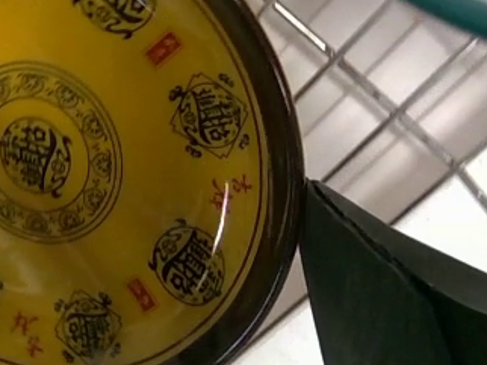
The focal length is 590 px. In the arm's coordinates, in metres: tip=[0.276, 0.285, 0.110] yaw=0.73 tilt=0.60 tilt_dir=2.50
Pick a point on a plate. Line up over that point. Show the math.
Plate: pixel (31, 40)
Spot straight below the gripper: (146, 174)
Offset right in the image ≈ -0.032 m
Offset up in the image ≈ 0.035 m
Image right, in the arm's axes = (cos(yaw), sin(yaw)) = (cos(0.73), sin(0.73)) = (0.745, 0.667)
Image up, in the arm's axes = (-sin(yaw), cos(yaw)) = (-0.667, 0.745)
Move = offset right × image right + offset up × image up = -0.032 × (0.745, 0.667) + 0.035 × (-0.667, 0.745) = (-0.047, 0.005) m
New position = tip + move = (0.276, 0.285) + (-0.047, 0.005) = (0.229, 0.290) m
Length of the move = √((-0.047)² + 0.005²) = 0.047 m
Lined up before the move (within 0.02 m)? 0.047 ≥ 0.02, so no
